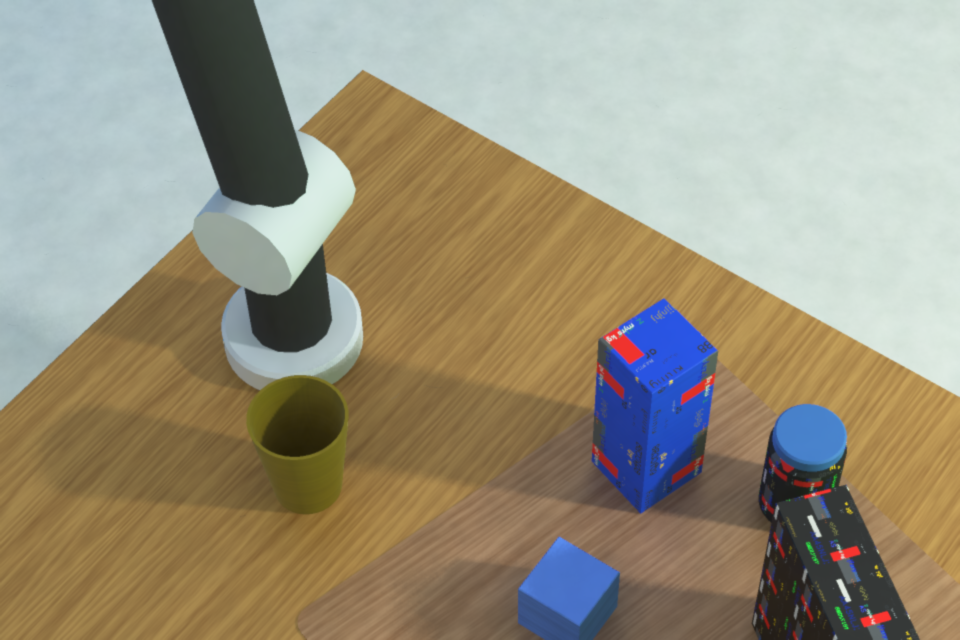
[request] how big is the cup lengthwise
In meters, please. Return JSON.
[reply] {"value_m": 0.13}
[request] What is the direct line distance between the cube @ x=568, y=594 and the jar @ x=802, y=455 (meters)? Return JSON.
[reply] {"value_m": 0.23}
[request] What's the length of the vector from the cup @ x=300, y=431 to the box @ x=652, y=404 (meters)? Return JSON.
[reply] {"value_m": 0.35}
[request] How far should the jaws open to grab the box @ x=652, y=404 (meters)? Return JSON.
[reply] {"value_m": 0.10}
